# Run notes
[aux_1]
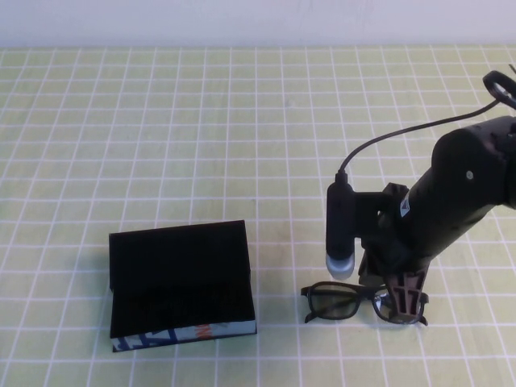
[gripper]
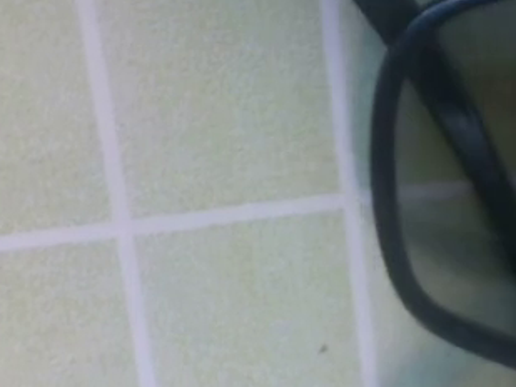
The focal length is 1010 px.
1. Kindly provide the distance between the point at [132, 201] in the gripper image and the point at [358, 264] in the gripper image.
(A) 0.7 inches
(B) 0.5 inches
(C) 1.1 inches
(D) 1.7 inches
D
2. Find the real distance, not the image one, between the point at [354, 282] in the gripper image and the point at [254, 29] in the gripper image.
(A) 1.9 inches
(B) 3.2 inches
A
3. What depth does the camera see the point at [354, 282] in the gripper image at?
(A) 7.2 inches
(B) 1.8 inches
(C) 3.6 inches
A
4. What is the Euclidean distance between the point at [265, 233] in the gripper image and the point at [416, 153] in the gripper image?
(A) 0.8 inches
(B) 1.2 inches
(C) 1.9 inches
B
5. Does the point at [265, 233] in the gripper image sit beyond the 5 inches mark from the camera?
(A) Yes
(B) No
A
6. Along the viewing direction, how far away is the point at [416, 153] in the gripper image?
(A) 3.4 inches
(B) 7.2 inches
B
